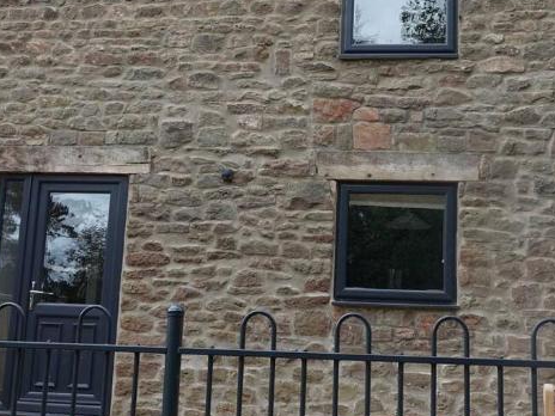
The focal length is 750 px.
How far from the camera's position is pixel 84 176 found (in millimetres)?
6797

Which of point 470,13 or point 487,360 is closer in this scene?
point 487,360

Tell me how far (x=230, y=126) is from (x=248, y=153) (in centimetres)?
30

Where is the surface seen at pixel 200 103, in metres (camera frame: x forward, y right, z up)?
(6.68, -0.68, 0.93)

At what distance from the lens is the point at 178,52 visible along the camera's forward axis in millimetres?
6823

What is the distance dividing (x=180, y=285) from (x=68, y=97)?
2022 mm

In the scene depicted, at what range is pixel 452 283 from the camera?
19.9ft

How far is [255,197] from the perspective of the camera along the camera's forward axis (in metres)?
6.44

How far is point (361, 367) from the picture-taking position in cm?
606

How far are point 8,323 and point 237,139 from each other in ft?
8.48

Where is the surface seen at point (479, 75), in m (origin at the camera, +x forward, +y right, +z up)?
(6.29, 1.72, 1.12)

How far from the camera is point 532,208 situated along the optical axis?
6.01m

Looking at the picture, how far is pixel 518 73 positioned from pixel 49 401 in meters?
4.81

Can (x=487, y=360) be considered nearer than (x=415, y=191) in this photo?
Yes

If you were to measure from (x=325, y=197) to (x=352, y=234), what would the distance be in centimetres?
38

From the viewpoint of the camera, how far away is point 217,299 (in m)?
6.39

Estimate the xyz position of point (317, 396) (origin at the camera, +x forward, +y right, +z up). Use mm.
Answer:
(6082, 328, -1513)

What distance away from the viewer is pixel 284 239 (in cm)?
633

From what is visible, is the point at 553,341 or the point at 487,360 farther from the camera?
the point at 553,341

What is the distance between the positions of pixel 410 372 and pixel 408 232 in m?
1.13

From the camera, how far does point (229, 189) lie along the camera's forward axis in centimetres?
651
